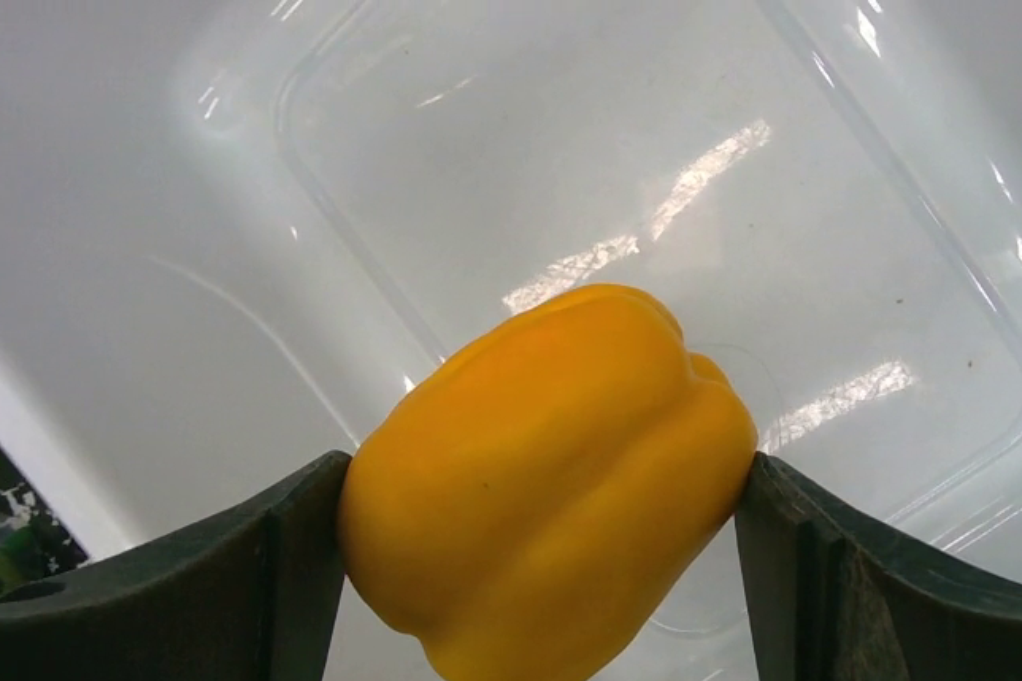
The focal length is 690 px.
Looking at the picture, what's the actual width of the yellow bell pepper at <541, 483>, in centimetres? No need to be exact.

7

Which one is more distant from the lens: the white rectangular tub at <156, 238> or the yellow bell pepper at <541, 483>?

white rectangular tub

